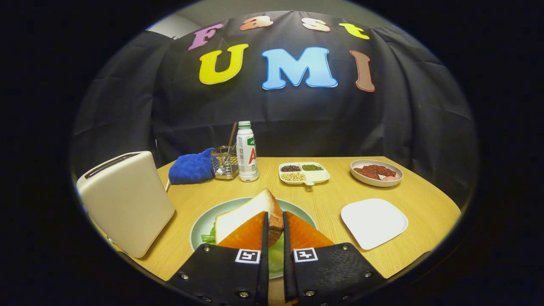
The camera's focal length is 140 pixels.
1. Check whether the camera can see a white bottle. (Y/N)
Y
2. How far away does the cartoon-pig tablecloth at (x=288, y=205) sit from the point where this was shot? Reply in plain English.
This image doesn't seem to have a cartoon-pig tablecloth in it.
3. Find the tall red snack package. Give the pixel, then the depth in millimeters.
No tall red snack package in view, so I can't say.
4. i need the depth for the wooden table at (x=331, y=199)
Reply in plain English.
Seen from the camera, the wooden table at (x=331, y=199) lies at a depth of 311 mm.
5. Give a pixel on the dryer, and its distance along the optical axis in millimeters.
I can't spot any dryer.
